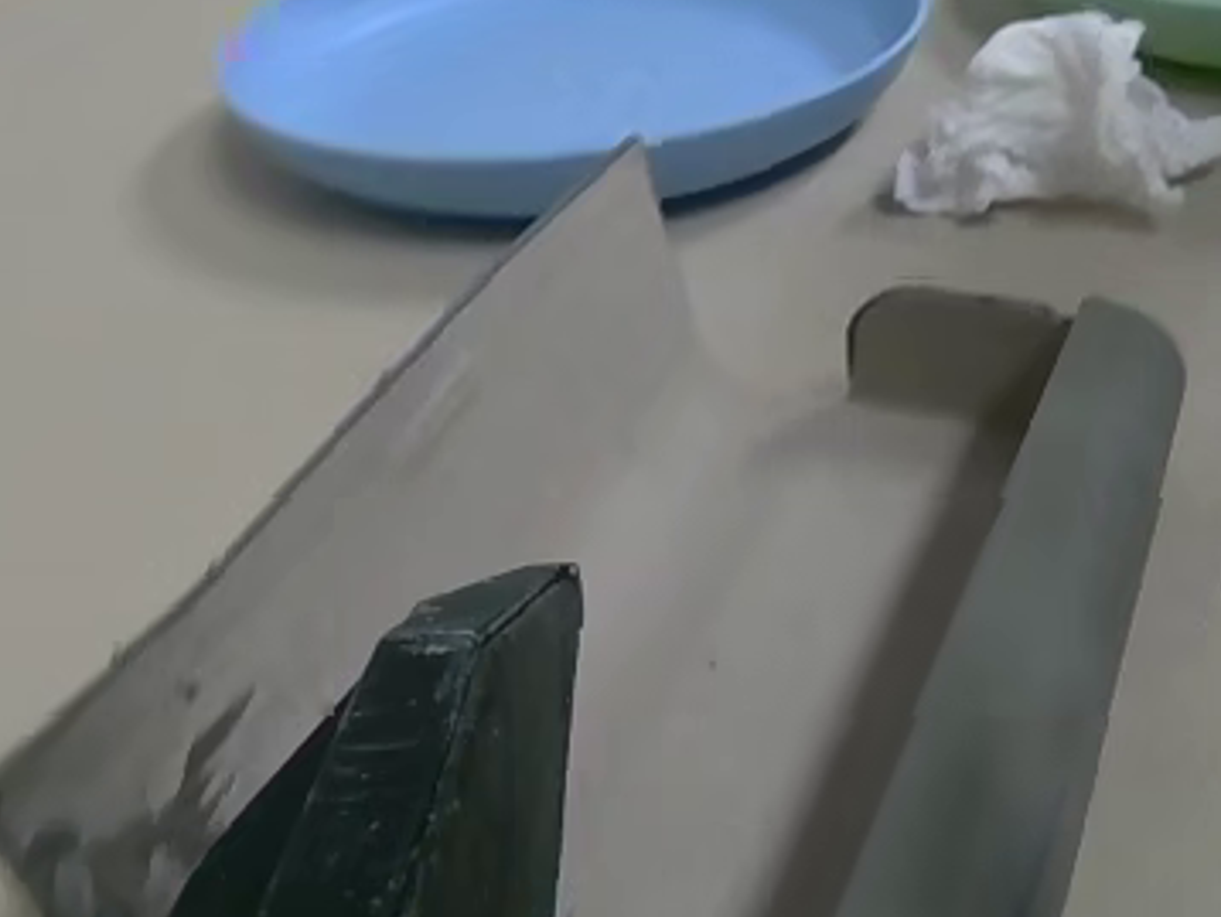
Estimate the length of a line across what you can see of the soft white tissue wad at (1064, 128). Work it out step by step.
Physical size ≈ 4.0 cm
Endpoints: (1063, 15), (1066, 199)
Size in the image = √((1066 − 1063)² + (199 − 15)²) = 184 px
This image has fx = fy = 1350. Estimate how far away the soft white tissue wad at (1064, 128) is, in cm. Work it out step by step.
Depth = focal length × physical size ÷ size in the image = 1350 × 4.0 ÷ 184 = 29.3 cm
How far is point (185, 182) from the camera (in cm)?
32.8
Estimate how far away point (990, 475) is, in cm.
22.0
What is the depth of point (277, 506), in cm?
14.4
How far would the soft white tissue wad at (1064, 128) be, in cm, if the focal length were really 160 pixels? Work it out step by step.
Depth = focal length × physical size ÷ size in the image = 160 × 4.0 ÷ 184 = 3.5 cm
